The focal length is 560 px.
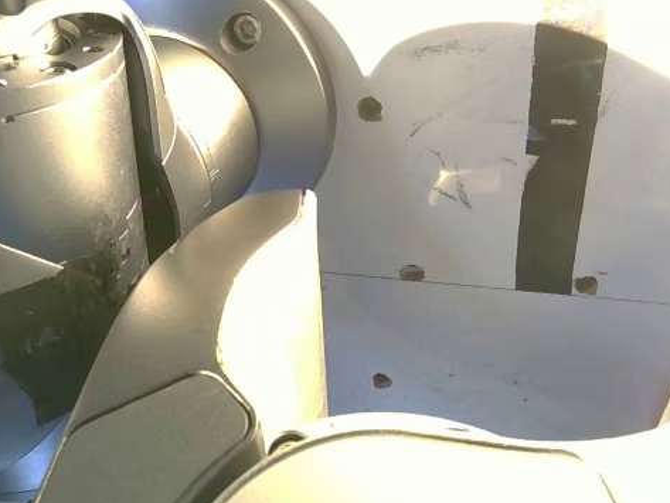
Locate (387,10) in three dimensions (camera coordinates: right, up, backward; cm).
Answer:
(1.7, 7.7, -17.6)

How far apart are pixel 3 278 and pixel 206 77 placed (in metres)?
0.099

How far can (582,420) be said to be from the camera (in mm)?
252

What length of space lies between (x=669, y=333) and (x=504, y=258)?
6.9cm

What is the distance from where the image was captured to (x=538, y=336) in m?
0.233

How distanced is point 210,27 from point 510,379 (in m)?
0.190

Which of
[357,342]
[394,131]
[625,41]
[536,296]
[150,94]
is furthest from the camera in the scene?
[357,342]

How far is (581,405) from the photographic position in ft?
0.813

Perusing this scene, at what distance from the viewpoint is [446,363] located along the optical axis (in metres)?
0.255

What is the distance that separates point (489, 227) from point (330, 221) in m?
0.062

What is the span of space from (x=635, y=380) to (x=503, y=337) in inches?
2.16

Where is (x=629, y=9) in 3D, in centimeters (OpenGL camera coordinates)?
(8.4, 6.9, -16.0)

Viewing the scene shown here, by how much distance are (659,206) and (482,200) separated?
5.7cm

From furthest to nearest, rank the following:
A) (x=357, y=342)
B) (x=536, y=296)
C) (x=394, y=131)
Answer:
(x=357, y=342)
(x=536, y=296)
(x=394, y=131)

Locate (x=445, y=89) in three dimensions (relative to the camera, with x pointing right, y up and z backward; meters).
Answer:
(0.037, 0.054, -0.186)

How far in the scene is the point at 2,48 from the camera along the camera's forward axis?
0.300 ft

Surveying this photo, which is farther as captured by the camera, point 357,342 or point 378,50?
point 357,342

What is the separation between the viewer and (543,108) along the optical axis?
18.2 cm

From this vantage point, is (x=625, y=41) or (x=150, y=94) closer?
(x=150, y=94)

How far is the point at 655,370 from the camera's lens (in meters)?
0.227

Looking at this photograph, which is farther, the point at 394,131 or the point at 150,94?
the point at 394,131

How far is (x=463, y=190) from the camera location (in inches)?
8.06

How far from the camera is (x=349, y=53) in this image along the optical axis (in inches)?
7.37
